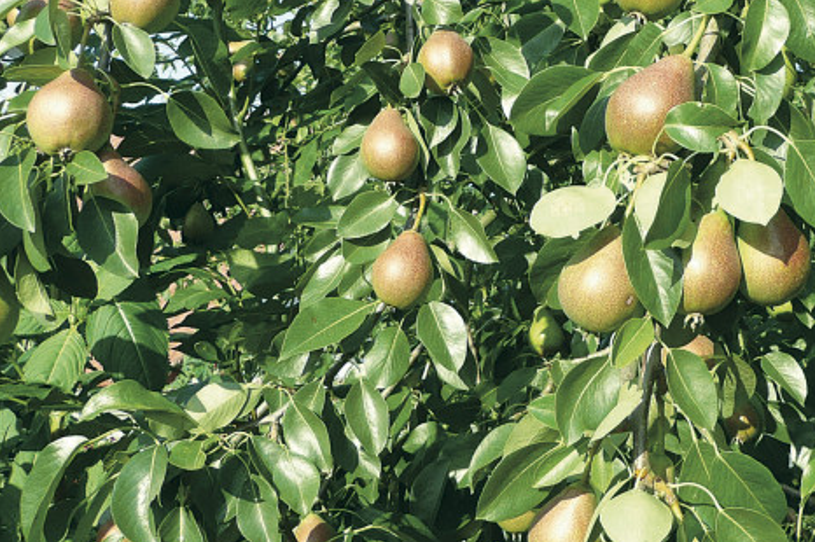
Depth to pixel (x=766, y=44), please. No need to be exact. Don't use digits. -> forty inches
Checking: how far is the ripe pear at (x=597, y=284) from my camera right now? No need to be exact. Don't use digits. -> forty inches
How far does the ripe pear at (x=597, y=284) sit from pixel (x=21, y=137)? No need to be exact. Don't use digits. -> seventeen inches
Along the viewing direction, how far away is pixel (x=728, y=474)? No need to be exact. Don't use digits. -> thirty-eight inches
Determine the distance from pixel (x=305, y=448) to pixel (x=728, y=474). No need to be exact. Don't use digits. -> thirteen inches
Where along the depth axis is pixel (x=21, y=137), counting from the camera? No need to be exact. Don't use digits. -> forty-three inches
